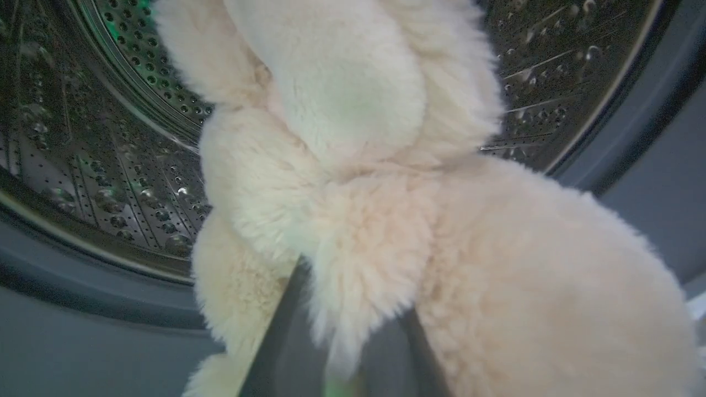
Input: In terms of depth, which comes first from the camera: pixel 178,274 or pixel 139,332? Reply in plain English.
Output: Comparing pixel 178,274 and pixel 139,332, the smaller distance from the camera belongs to pixel 139,332.
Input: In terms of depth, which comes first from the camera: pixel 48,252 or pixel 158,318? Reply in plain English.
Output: Comparing pixel 48,252 and pixel 158,318, the smaller distance from the camera belongs to pixel 48,252.
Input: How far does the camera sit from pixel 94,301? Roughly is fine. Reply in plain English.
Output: The range from the camera to pixel 94,301 is 0.13 m.
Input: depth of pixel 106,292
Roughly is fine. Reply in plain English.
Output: The z-distance from the camera to pixel 106,292 is 0.13 m.
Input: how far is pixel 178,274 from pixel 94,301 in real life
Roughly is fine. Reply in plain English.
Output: The distance of pixel 94,301 from pixel 178,274 is about 0.05 m.
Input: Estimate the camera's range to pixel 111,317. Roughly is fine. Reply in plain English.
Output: From the viewpoint of this photo, pixel 111,317 is 0.13 m away.
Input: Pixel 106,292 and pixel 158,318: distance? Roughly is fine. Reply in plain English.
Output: The 3D distance between pixel 106,292 and pixel 158,318 comes to 0.03 m.
